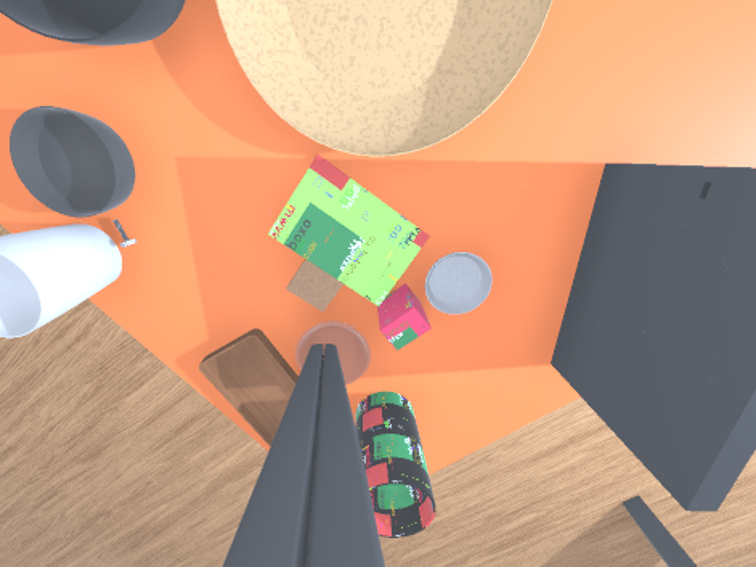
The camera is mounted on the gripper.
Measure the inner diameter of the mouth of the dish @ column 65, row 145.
8.7 centimetres
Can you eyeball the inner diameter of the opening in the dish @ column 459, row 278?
6.6 centimetres
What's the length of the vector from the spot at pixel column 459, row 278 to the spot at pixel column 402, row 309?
8.3 centimetres
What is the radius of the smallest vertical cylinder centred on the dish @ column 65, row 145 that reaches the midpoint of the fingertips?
25.0 centimetres
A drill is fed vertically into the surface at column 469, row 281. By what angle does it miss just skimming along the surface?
90 deg
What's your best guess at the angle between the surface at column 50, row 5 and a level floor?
73 deg
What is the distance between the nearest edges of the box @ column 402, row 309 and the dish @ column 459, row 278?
0.9 centimetres
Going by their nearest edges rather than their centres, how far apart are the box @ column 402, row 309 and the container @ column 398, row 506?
9.6 centimetres
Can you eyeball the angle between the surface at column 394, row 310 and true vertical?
1 deg
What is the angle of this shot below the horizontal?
69 deg
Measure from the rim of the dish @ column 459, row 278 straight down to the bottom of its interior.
1.1 centimetres
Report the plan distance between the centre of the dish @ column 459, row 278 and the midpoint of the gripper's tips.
12.6 centimetres
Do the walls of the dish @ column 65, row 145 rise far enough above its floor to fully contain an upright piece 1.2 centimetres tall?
Yes
